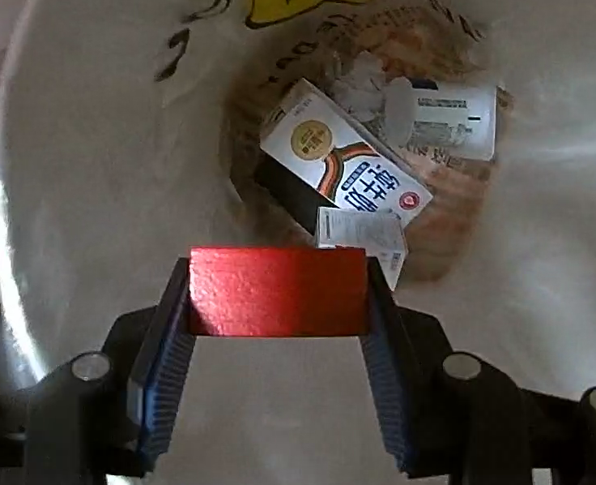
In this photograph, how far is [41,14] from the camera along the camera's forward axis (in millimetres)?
88

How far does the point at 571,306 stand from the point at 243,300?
194 millimetres

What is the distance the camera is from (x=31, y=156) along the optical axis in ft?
0.343

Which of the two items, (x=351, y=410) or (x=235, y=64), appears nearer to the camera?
(x=351, y=410)

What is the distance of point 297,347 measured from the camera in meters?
0.244

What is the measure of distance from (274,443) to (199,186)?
0.142 metres

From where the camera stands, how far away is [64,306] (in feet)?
0.385

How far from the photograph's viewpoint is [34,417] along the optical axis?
67 mm

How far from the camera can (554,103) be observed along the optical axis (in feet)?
0.827

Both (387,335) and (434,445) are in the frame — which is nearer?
(434,445)

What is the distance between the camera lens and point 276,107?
0.313 m

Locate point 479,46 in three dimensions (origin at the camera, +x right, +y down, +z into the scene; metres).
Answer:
(0.113, -0.116, 0.273)

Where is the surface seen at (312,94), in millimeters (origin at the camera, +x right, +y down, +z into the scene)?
(9, -94, 306)

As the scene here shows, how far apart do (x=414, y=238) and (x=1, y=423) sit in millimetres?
333

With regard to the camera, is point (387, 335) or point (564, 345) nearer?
point (387, 335)

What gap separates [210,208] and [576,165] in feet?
0.691

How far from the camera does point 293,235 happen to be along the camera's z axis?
354 mm
